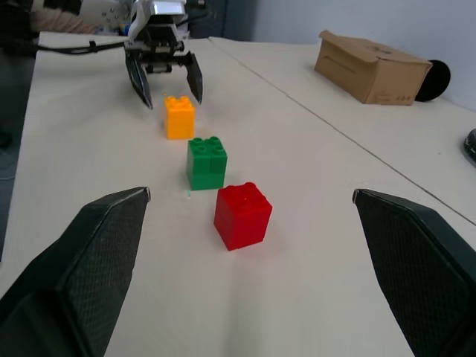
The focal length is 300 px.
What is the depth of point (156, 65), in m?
0.38
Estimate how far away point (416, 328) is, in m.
0.07
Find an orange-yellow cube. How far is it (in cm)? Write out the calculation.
Position in the image: (179, 108)
Edges: (179, 97), (179, 138)
Size in the image = 138 - 97 = 41 px
Actual size ≈ 4.6 cm
Distance from the camera = focal length * actual size / size in the image = 300 * 4.6 / 41 = 33.7 cm
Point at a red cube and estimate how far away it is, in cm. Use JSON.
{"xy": [243, 210], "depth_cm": 20.3}
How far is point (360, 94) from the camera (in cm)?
54.8
